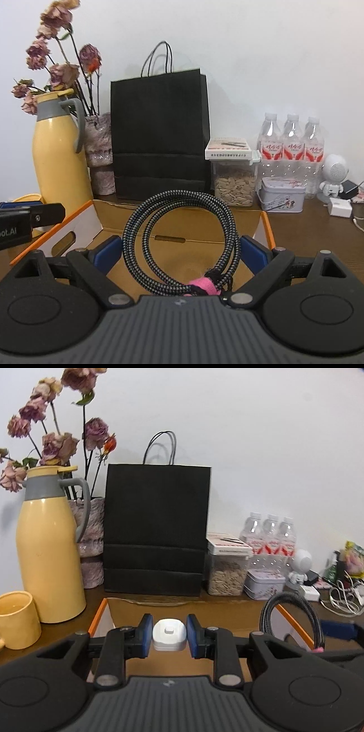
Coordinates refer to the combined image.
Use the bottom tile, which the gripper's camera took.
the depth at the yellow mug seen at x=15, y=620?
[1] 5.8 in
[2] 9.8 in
[2] 9.8 in
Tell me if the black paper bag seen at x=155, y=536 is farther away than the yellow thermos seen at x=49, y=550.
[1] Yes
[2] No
[1] Yes
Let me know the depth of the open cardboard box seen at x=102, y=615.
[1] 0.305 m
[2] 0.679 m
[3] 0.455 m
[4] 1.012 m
[1] 0.305 m
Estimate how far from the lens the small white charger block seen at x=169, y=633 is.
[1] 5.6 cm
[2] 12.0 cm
[2] 12.0 cm
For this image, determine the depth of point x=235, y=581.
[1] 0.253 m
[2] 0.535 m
[2] 0.535 m
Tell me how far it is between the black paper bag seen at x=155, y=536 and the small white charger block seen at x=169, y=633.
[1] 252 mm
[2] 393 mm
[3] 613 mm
[2] 393 mm
